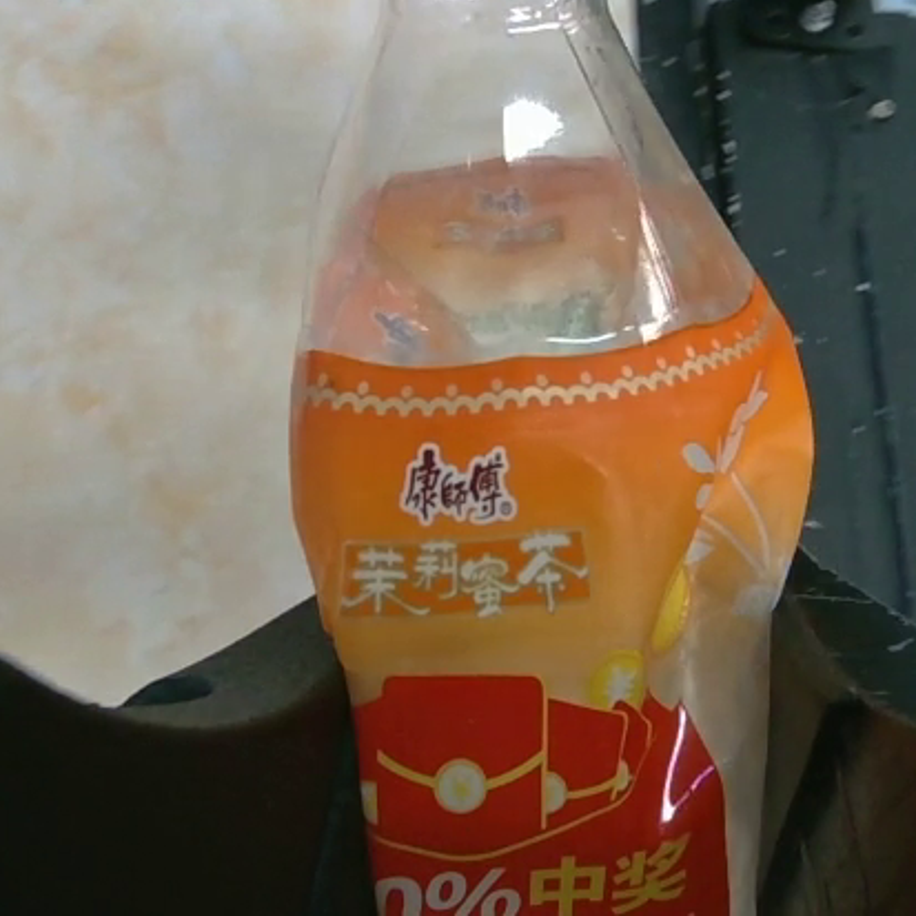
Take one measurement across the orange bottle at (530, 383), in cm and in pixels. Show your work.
Physical size ≈ 5.3 cm
Edge pixels: (298, 383), (801, 383)
Apparent size = 801 − 298 = 503 px
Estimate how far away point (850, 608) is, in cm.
9.8
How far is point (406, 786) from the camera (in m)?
0.083
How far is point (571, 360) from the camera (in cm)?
8.7
